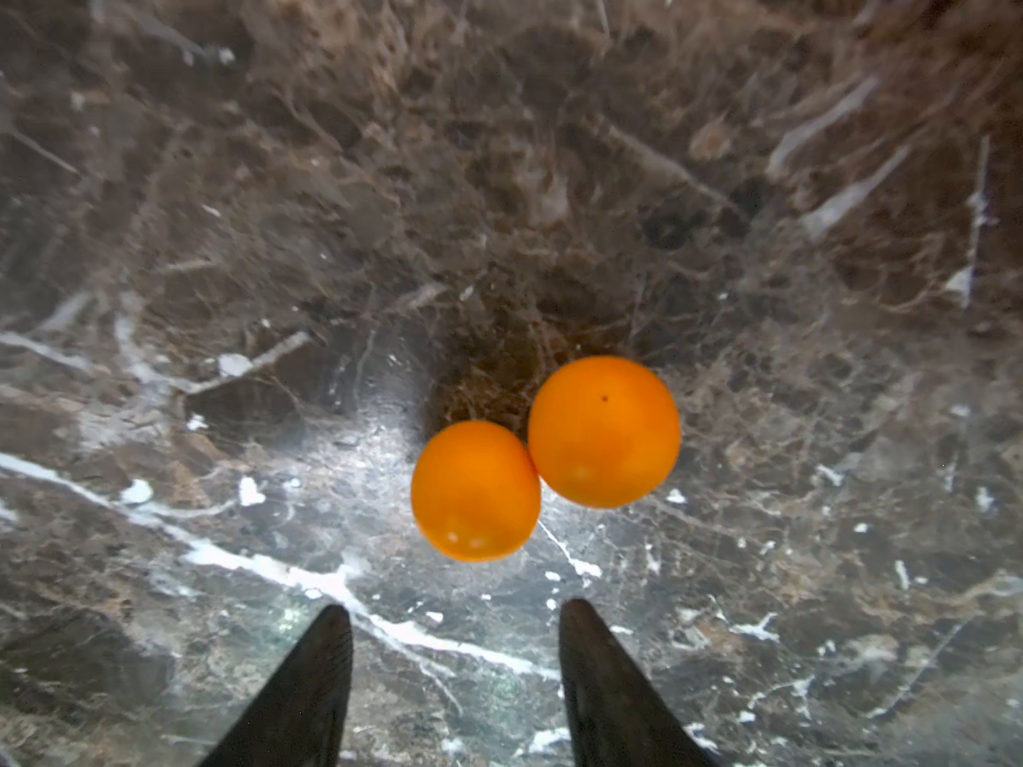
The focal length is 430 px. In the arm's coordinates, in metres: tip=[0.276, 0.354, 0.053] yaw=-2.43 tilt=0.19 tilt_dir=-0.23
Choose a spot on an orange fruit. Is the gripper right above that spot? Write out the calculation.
Orange fruit: at (605, 417)
Where the gripper would land: (472, 518)
Gap right in the image ≈ 0.029 m
Gap up in the image ≈ 0.044 m
Image right, in the arm's axes = (cos(yaw), sin(yaw)) = (cos(-2.43), sin(-2.43)) = (-0.757, -0.653)
Image up, in the arm's axes = (-sin(yaw), cos(yaw)) = (0.653, -0.757)
Move = gap right × image right + gap up × image up = 0.029 × (-0.757, -0.653) + 0.044 × (0.653, -0.757) = (0.007, -0.052) m
New position = tip + move = (0.276, 0.354) + (0.007, -0.052) = (0.283, 0.302) m
Distance to move = √(0.007² + (-0.052)²) = 0.052 m
Lined up (within 0.02 m)? 0.052 ≥ 0.02, so no
